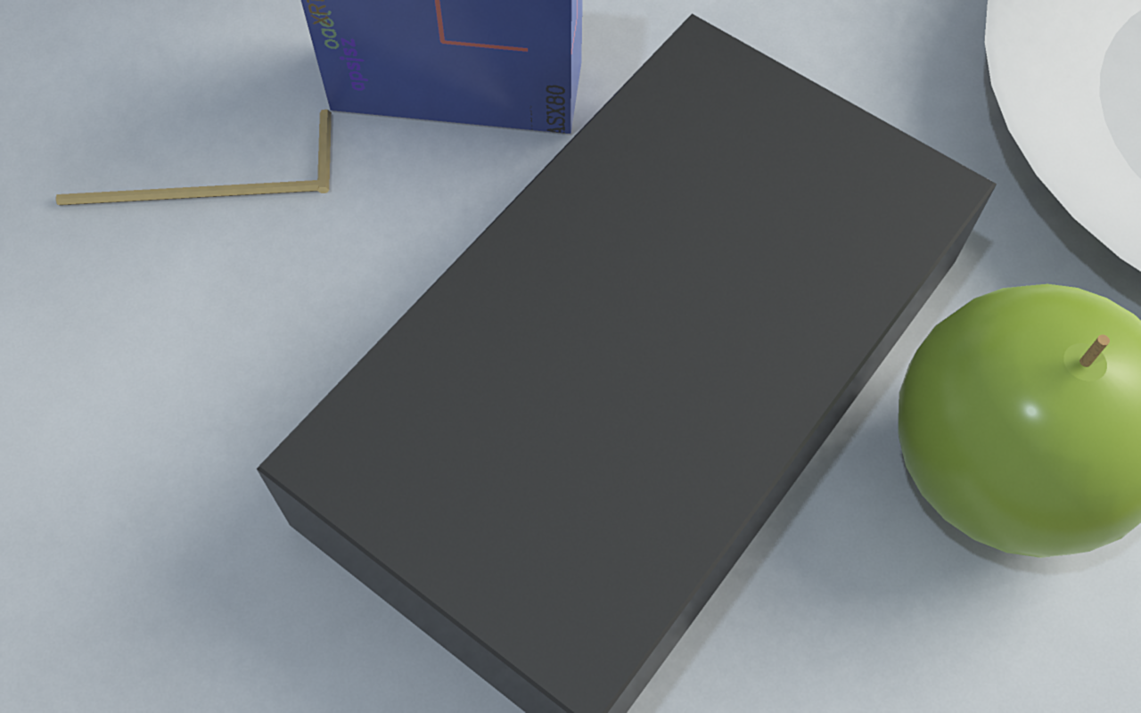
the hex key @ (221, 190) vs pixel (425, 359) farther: the hex key @ (221, 190)
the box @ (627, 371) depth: 0.285m
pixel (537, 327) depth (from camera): 0.290m
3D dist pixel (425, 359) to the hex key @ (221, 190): 0.107m
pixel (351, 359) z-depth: 0.331m
